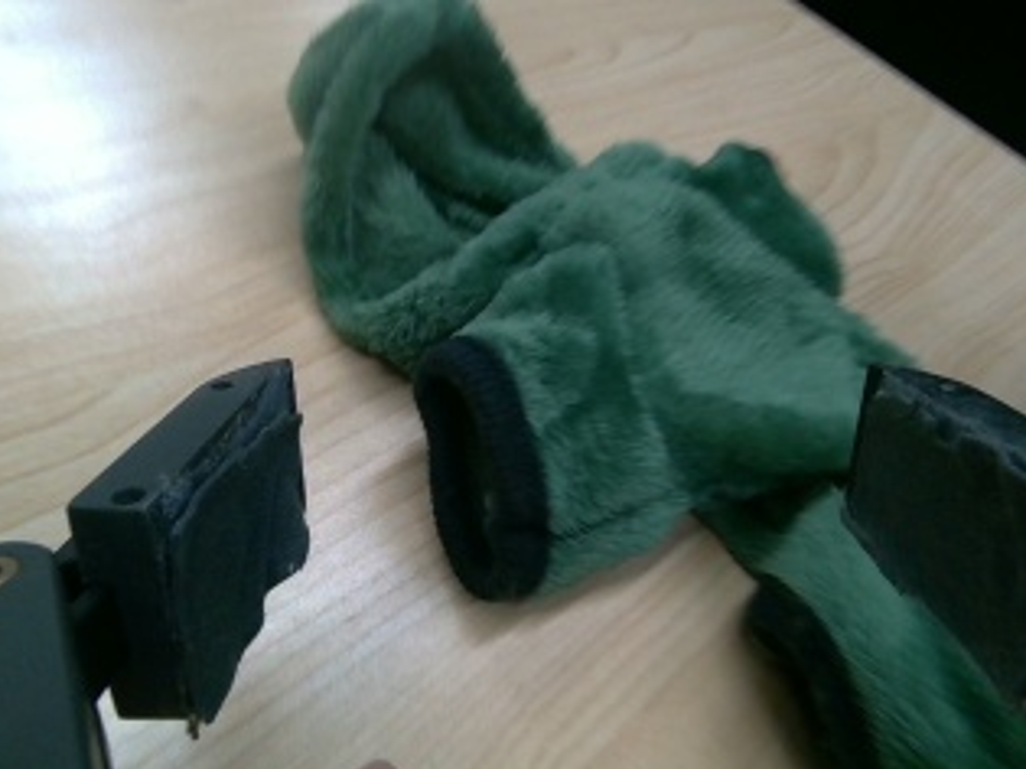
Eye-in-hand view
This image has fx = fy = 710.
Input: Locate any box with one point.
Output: Box not found.
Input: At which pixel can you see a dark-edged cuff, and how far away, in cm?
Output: [480, 474], 15 cm
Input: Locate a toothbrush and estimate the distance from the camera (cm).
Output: Can't see any toothbrush.
